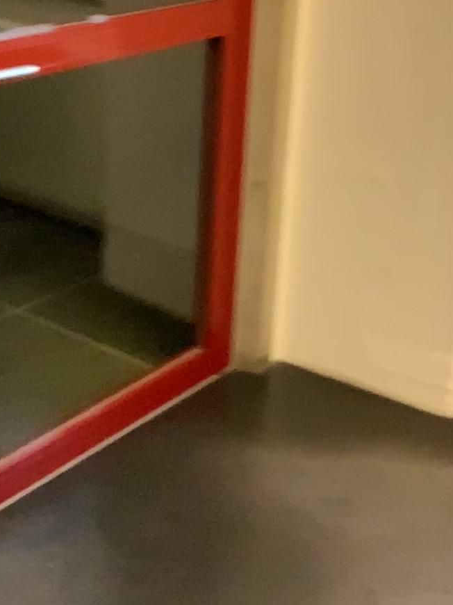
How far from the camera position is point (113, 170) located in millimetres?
3651

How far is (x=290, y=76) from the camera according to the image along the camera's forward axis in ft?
9.75

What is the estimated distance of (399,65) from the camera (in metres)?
2.83

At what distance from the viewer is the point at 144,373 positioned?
10.4ft

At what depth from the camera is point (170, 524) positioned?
2.62 metres

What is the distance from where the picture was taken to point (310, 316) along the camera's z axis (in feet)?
10.6

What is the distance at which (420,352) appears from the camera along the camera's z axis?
3090 mm

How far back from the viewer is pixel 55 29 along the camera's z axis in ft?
7.93

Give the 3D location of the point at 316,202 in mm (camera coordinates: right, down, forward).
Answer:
(251, -281, 3104)

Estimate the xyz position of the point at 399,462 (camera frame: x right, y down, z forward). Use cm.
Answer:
(44, 41, 291)

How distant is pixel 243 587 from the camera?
2427 millimetres

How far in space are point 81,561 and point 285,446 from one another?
701 millimetres

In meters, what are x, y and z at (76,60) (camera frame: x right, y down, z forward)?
(-0.32, -0.51, 2.33)
